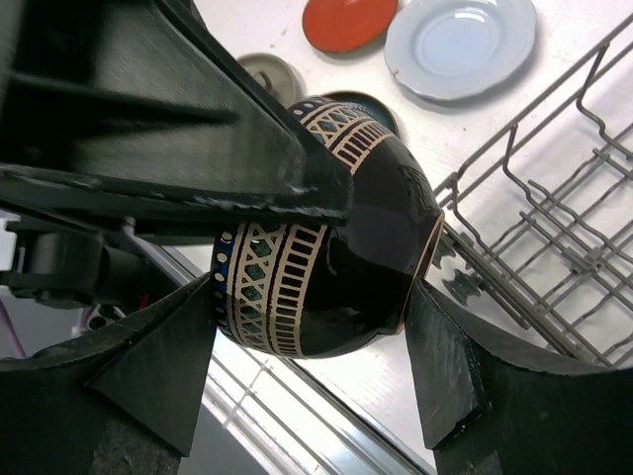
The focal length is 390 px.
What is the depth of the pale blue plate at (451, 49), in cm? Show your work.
Physical size ≈ 14.5 cm
Opposite edges: (385, 50), (530, 50)
Size in the image = 530 - 385 = 145 px
Depth = focal length * physical size / size in the image = 390 * 14.5 / 145 = 39.0 cm
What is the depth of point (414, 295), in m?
0.128
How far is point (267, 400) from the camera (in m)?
0.383
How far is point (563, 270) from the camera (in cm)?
32.5
